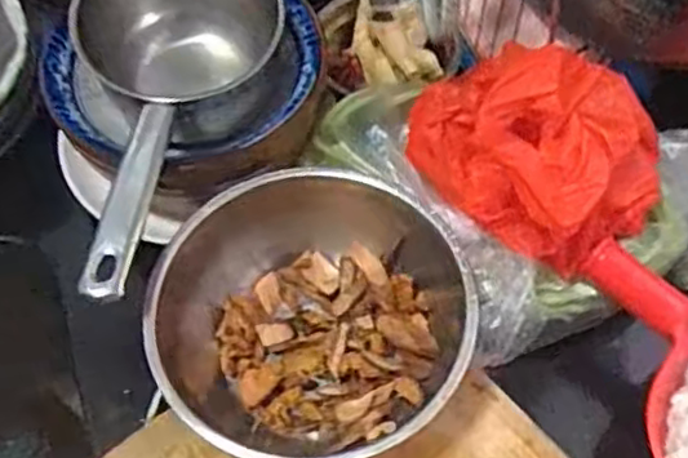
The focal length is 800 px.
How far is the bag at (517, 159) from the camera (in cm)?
54.4
